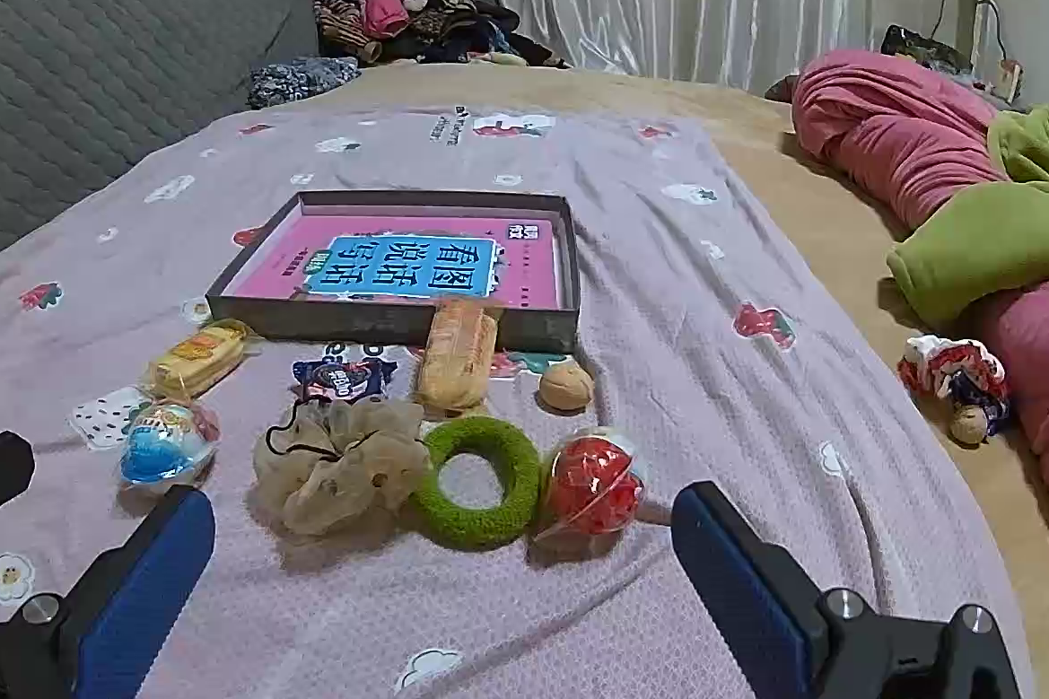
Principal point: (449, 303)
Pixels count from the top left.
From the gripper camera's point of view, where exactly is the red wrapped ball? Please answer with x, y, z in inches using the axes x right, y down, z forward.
[2.6, 2.7, 9.2]
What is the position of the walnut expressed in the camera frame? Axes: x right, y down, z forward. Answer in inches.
[3.0, 1.5, 13.4]
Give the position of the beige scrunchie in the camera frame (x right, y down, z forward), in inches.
[-1.7, 2.2, 8.7]
